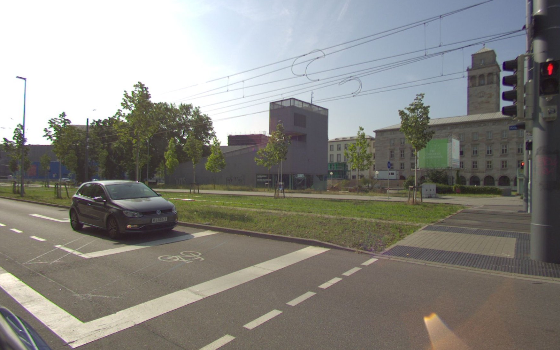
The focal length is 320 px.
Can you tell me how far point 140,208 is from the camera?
7820 millimetres

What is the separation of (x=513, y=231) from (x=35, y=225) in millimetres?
14068

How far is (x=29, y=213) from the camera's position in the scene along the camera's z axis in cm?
1425

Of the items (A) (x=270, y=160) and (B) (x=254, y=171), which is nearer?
(A) (x=270, y=160)

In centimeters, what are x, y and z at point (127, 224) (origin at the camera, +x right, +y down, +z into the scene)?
(-365, 115, 764)

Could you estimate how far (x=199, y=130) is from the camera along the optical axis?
262 ft

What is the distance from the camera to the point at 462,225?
9.10 meters

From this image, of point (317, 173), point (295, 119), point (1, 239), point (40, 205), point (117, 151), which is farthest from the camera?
point (117, 151)

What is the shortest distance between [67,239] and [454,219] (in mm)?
11426

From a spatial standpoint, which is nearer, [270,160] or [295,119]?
[270,160]

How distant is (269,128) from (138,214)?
42.5 metres

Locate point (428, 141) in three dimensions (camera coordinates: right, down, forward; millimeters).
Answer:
(8558, -1868, 18375)

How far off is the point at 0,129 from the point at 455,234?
48733 mm

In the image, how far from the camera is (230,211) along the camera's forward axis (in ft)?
41.8

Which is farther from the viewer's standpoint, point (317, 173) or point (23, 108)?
point (317, 173)

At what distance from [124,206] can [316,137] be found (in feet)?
147

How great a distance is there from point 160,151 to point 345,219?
64221mm

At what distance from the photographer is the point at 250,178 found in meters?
52.2

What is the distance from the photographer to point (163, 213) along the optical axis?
8187 millimetres

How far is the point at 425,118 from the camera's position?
18572 millimetres

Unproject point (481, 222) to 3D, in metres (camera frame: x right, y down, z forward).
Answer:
(6.24, 1.44, 9.86)

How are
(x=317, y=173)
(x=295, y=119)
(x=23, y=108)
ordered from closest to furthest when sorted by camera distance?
1. (x=23, y=108)
2. (x=295, y=119)
3. (x=317, y=173)

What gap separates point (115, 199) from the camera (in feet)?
31.1
